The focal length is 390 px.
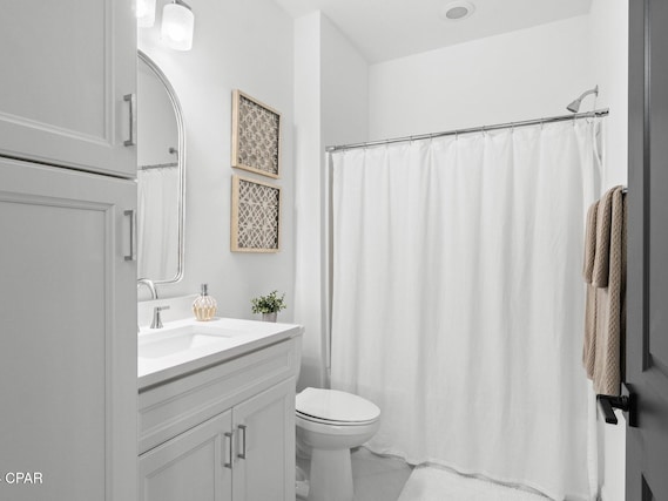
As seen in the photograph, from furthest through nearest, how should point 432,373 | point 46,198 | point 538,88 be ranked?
point 538,88 → point 432,373 → point 46,198

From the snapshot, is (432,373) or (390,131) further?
(390,131)

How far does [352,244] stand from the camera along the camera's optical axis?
2.31 metres

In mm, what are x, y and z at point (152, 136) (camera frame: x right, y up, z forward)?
(-725, 454, 1571)

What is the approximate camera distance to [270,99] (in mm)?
2273

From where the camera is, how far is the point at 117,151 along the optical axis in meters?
0.80

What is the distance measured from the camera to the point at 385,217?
2.23 metres

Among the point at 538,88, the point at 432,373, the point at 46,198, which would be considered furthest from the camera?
the point at 538,88

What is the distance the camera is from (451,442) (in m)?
2.05

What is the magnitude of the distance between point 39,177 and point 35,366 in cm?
32

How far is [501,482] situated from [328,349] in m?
1.13

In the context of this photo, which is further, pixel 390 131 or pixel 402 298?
pixel 390 131

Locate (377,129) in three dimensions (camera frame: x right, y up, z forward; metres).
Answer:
(0.33, 0.93, 3.03)

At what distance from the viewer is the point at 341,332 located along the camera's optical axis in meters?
2.34

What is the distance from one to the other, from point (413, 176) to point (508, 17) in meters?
1.25

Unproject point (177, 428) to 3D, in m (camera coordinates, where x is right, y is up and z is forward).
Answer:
(-0.41, -0.46, 1.02)

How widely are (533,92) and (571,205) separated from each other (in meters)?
1.13

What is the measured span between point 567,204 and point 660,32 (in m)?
1.38

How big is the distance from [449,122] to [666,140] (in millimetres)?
2404

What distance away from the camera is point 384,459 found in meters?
2.19

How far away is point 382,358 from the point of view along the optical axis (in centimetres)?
223

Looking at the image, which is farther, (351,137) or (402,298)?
(351,137)

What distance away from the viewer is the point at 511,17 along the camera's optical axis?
244 centimetres
